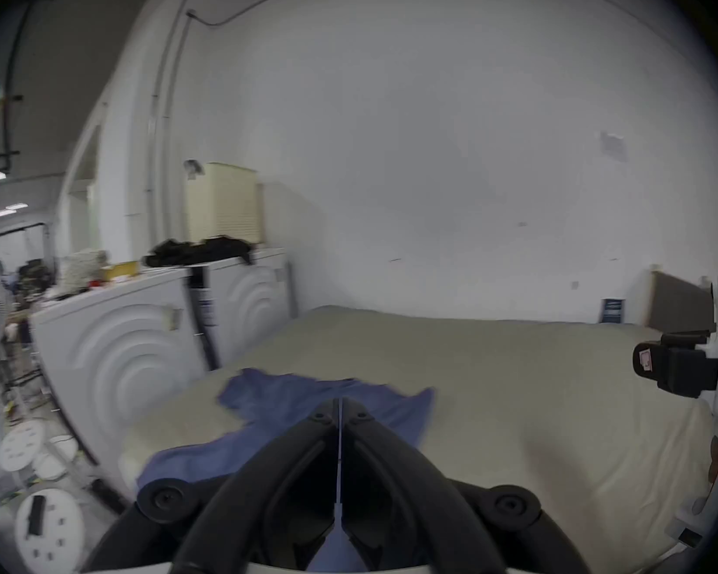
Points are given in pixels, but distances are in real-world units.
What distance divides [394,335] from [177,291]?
0.832 m

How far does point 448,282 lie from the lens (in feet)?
3.873

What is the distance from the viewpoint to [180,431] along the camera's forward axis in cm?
42.1

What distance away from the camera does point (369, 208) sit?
4.060 ft

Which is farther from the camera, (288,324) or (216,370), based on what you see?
(288,324)

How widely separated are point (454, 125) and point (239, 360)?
1406 millimetres

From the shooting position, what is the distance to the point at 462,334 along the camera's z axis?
980 mm

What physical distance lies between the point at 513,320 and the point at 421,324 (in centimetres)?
50.2

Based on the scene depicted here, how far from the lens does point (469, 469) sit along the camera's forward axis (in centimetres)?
35.0

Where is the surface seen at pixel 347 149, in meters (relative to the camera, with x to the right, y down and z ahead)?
(-0.053, -0.738, 1.198)

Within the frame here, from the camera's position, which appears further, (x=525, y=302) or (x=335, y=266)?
(x=335, y=266)

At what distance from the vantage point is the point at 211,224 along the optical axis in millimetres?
1033

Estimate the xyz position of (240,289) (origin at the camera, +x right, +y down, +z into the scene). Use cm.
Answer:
(-50.0, 0.9, 96.9)

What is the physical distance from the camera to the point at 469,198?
1069 millimetres

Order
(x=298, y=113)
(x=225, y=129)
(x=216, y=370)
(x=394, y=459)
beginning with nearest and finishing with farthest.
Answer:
1. (x=394, y=459)
2. (x=216, y=370)
3. (x=298, y=113)
4. (x=225, y=129)

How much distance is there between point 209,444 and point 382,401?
0.424 m

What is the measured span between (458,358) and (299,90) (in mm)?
1659

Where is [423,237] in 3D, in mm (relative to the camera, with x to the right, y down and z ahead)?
(317, -244, 1180)

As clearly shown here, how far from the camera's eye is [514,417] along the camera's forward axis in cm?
46.5

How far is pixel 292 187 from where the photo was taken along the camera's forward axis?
4.402ft

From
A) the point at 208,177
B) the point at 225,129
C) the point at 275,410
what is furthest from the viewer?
the point at 225,129

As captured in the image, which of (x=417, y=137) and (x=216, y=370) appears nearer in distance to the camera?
(x=216, y=370)

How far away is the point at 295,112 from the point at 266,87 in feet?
1.214
